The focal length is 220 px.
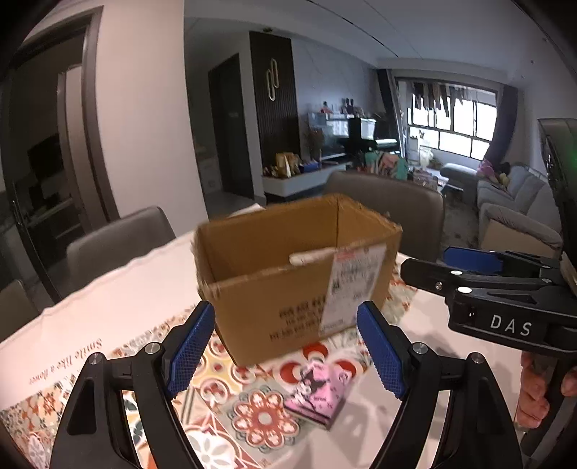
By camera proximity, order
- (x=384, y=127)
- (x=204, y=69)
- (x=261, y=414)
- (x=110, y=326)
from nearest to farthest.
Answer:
(x=261, y=414), (x=110, y=326), (x=204, y=69), (x=384, y=127)

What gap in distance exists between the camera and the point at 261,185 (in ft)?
8.967

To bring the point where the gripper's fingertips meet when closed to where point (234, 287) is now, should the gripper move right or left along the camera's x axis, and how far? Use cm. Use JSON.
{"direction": "left", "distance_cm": 4.4}

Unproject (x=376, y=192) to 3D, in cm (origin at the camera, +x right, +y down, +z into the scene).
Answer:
(23.8, -14.0, 54.1)

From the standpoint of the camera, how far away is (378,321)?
0.092 m

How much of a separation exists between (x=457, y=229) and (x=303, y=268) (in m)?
2.511

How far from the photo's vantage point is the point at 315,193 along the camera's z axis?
281.6 cm

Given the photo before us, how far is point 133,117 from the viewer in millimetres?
891

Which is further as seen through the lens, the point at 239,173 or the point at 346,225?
the point at 239,173

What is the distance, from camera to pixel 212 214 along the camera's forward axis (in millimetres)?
2716

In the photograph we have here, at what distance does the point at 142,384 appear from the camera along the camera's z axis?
53 millimetres

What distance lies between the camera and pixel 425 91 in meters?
3.251

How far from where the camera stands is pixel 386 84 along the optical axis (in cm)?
335.3

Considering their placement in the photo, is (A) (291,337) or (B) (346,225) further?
(B) (346,225)

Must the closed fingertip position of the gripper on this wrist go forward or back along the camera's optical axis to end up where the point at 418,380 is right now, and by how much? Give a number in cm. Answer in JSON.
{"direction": "back", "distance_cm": 7.4}

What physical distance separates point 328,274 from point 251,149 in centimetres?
271.6

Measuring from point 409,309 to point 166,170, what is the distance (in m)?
1.393

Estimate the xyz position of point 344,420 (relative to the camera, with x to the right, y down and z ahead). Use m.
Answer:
(0.065, 0.196, 0.185)

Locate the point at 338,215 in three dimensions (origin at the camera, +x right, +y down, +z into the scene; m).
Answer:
(0.088, -0.050, 0.364)

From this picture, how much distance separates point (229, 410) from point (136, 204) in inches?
51.53

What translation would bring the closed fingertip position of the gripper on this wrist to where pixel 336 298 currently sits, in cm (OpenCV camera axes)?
(5.7, 2.5, 11.3)

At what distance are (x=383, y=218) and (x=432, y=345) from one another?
200mm

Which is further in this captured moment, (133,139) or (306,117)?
(306,117)

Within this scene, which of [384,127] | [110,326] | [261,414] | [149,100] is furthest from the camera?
[384,127]

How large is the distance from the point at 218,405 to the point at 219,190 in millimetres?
3722

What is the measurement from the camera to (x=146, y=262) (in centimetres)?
49.6

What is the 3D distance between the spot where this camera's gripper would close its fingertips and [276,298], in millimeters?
80
